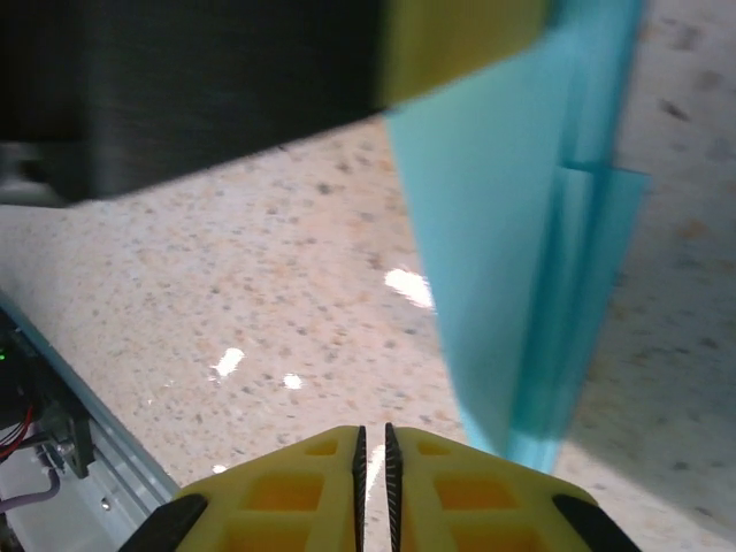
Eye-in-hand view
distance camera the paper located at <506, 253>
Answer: 4 inches.
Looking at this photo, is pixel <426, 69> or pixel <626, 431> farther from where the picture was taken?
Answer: Pixel <626, 431>.
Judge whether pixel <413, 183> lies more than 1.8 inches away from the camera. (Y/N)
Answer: Y.
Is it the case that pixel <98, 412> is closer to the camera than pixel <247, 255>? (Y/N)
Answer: N.
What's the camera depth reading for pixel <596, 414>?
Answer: 4 inches.
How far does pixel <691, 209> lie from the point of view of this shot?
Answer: 3 inches.
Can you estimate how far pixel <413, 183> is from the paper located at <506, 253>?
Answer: 1 inch.
